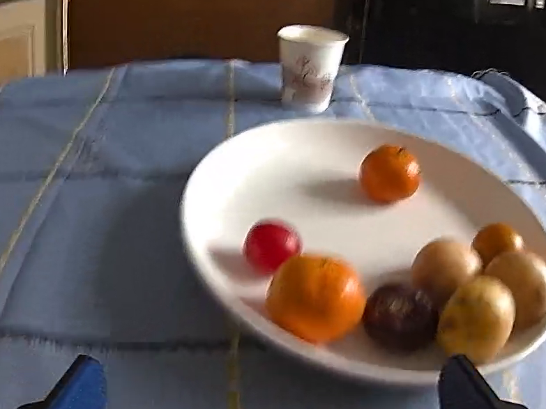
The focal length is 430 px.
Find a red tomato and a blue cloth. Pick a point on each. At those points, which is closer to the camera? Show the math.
Red tomato: at (271, 242), depth: about 23.8 cm
Blue cloth: at (16, 242), depth: about 26.6 cm
Depths: 23.8 < 26.6
Closer to the camera: red tomato
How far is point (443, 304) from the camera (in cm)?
22.4
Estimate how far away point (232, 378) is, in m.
0.21
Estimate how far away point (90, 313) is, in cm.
22.9
